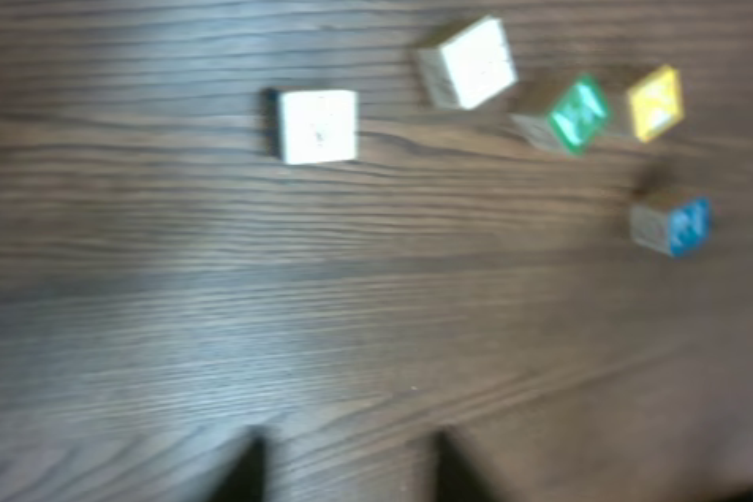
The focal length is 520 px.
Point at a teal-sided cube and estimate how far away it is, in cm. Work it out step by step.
Pixel: (669, 216)
Opposite edges: (662, 250), (676, 191)
Apparent size = √((676 - 662)² + (250 - 191)²) = 61 px
Physical size ≈ 3.9 cm
Depth = focal length × physical size / apparent size = 520 × 3.9 / 61 = 33.2 cm
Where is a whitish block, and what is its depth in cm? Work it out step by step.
Pixel: (465, 62)
Opposite edges: (425, 84), (510, 49)
Apparent size = √((510 - 425)² + (84 - 49)²) = 92 px
Physical size ≈ 4.0 cm
Depth = focal length × physical size / apparent size = 520 × 4.0 / 92 = 22.6 cm
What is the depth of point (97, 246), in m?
0.23
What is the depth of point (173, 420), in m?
0.27
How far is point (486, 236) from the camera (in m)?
0.30
